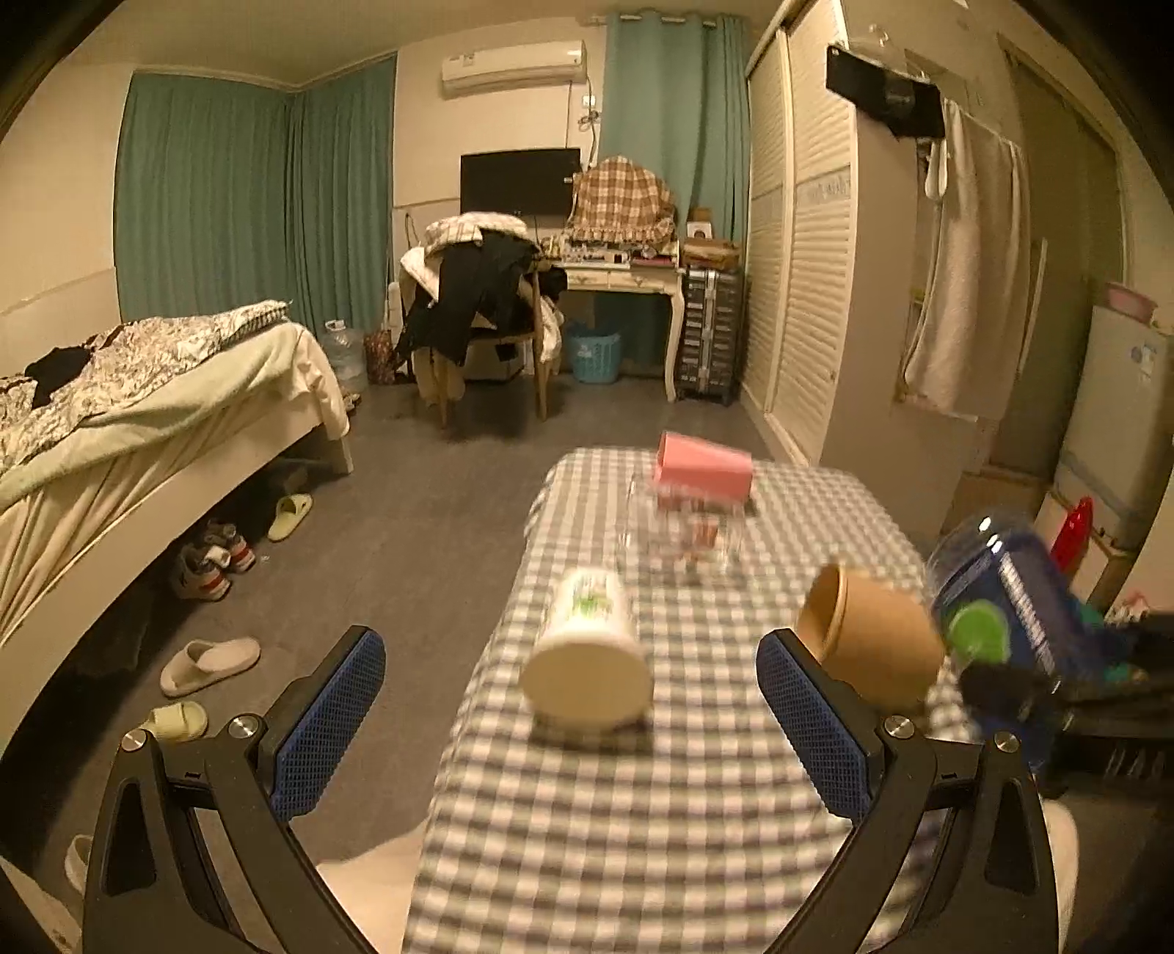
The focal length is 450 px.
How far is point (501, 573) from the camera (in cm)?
115.1
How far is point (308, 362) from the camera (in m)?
1.257
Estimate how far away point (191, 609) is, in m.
0.915
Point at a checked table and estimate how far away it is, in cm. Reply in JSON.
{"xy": [660, 843], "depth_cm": 17.5}
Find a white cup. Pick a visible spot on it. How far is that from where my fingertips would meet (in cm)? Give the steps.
Where the fingertips would meet: pixel (570, 620), depth: about 13.1 cm
White cup: pixel (587, 649), depth: about 21.5 cm
Forward = object depth - fingertip depth = 21.5 - 13.1 = 8.4 cm
Right of the fingertips: about 0.8 cm
Down from the fingertips: about 3.8 cm
Straight-line distance = sqrt(forward^2 + right^2 + down^2) = sqrt(8.4^2 + 0.8^2 + 3.8^2) = 9.3 cm
